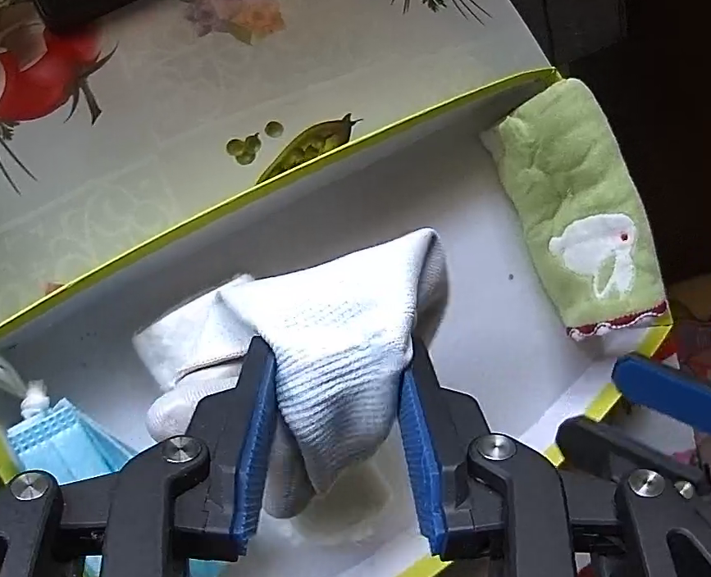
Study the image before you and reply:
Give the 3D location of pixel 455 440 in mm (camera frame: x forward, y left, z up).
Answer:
(88, -18, -28)

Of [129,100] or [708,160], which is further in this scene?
[708,160]

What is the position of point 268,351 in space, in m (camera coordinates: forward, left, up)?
(0.115, 0.020, -0.015)

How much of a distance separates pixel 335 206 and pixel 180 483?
5.71 inches

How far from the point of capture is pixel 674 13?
24.43 inches

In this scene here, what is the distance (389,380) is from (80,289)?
0.100 metres

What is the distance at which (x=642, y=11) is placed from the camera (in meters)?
0.629

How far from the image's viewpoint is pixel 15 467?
0.127m

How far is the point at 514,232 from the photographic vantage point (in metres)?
0.234

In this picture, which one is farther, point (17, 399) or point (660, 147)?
point (660, 147)

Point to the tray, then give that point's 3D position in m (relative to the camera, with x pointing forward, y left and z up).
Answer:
[257, 198], at (0.167, 0.033, 0.030)

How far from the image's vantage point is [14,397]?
141mm

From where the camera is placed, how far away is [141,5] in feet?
0.599

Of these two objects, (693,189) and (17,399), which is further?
(693,189)

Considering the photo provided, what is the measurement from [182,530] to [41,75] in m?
0.188

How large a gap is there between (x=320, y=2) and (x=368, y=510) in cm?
23.1

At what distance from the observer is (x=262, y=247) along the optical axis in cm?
19.0

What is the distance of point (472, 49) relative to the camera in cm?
24.4
